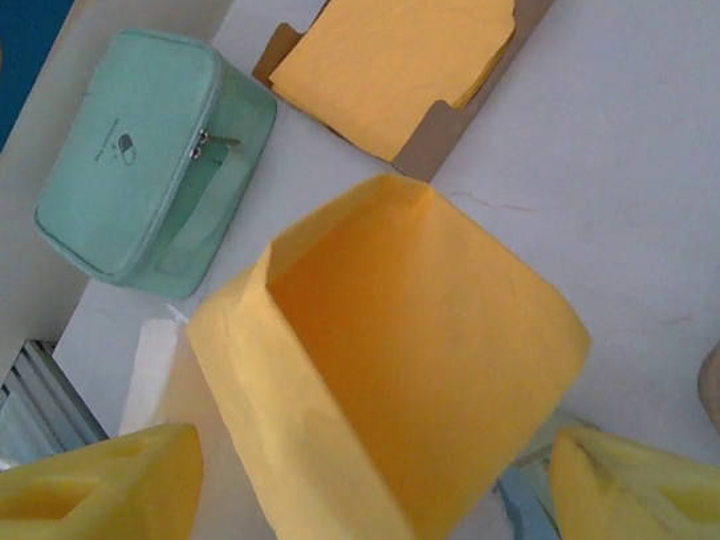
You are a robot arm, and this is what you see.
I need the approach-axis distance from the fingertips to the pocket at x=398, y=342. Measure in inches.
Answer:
Approximately 1.1 inches.
